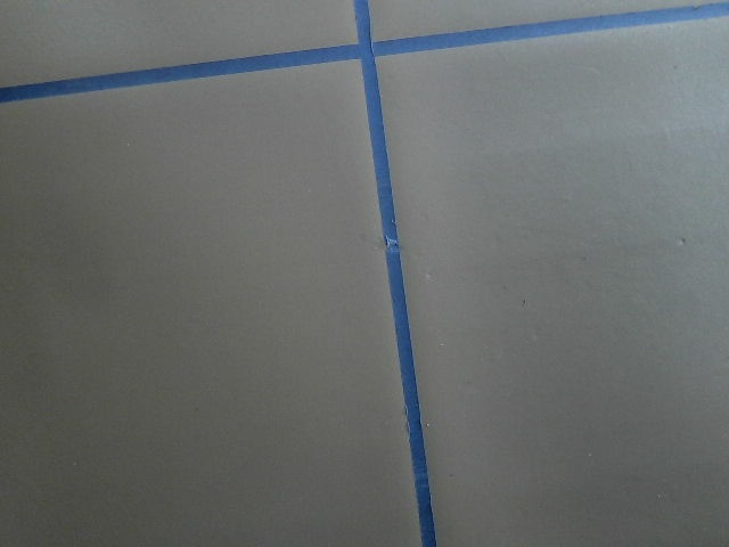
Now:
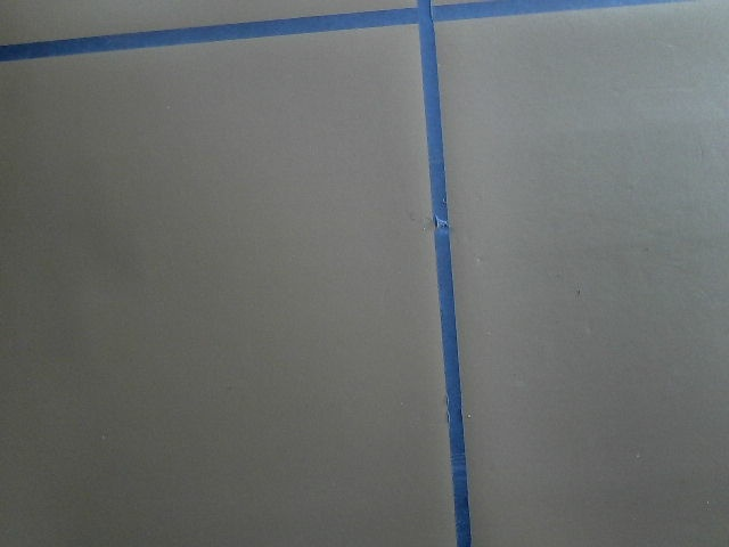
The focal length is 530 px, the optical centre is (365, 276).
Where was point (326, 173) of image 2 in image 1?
[280, 200]
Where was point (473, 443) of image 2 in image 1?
[433, 451]
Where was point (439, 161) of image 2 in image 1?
[386, 184]
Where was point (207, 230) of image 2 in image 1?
[169, 259]
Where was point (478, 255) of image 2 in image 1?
[428, 271]
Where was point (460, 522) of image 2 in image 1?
[425, 528]
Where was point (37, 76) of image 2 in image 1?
[1, 120]
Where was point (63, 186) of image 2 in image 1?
[28, 223]
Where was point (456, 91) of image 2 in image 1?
[398, 119]
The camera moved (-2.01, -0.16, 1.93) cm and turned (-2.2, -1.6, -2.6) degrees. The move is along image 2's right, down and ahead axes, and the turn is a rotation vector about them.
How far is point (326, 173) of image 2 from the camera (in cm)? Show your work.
Same point in image 1: (280, 200)
Lens distortion: small
With the camera's turn undone = (280, 200) rotated by (2.2, 1.6, 2.6) degrees = (299, 176)
Shift in x = 299 - 326 = -27 px
Pixels from centre = 299 - 365 = -66 px
Depth = (focal length * move right - pixels from centre * move ahead) / shift = (530 * (-2.01) - (-66) * 1.93) / (-27) = (-1065.3 - (-127.38)) / (-27) = -937.92 / (-27) = 34.7 cm
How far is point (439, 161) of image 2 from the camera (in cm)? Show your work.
Same point in image 1: (386, 184)
Lens distortion: small
With the camera's turn undone = (386, 184) rotated by (2.2, 1.6, 2.6) degrees = (406, 164)
Shift in x = 406 - 439 = -33 px
Pixels from centre = 406 - 365 = 41 px
Depth = (focal length * move right - pixels from centre * move ahead) / shift = (530 * (-2.01) - 41 * 1.93) / (-33) = (-1065.3 - 79.13) / (-33) = -1144.43 / (-33) = 34.7 cm
